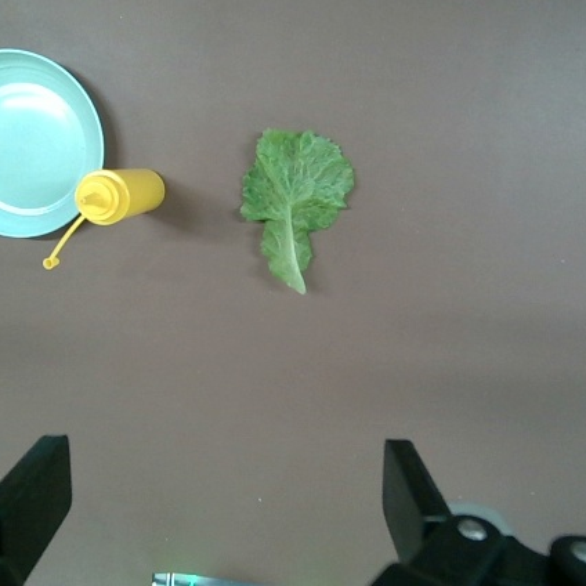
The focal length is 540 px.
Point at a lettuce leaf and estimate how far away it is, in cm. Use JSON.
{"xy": [296, 192], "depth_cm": 57.0}
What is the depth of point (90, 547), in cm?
68.3
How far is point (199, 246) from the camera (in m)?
0.605
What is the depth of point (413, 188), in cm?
57.9
